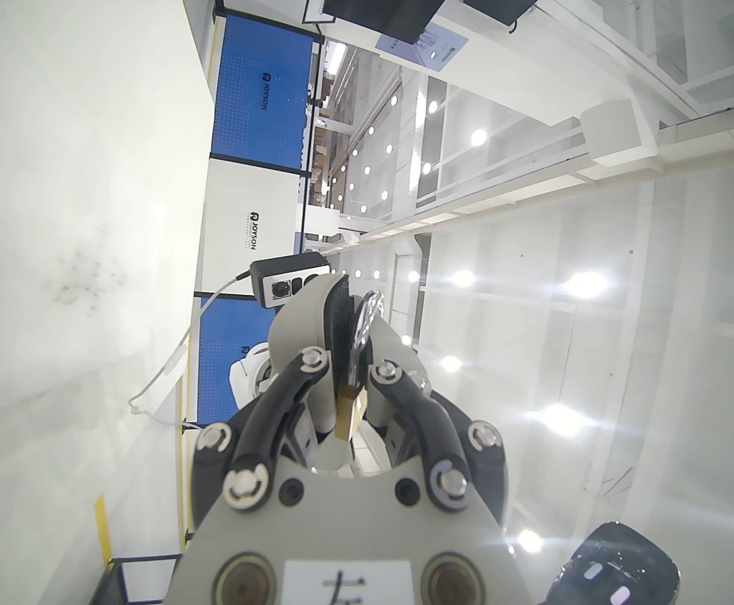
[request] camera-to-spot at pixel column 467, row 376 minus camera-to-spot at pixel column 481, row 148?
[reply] 114 cm.
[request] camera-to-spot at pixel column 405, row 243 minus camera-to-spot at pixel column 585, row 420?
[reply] 439 cm.
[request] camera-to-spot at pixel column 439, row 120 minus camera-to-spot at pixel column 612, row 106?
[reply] 505 cm.
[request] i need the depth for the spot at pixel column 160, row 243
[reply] 37 cm.
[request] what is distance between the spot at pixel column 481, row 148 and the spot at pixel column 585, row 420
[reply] 687 cm.
